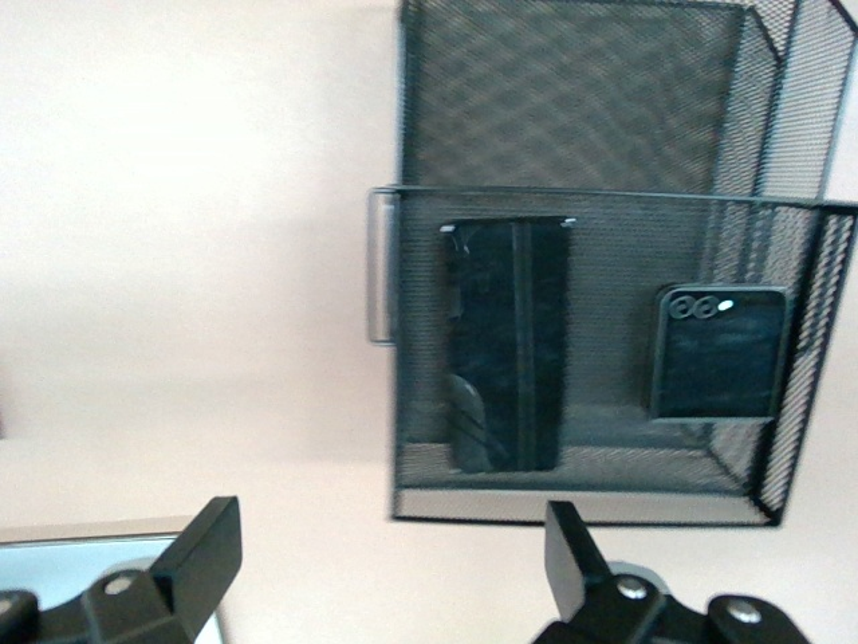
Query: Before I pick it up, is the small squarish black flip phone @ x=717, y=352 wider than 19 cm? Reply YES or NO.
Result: NO.
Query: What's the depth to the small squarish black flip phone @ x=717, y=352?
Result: Around 30.8 cm.
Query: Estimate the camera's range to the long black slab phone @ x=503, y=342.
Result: Around 30.3 cm.
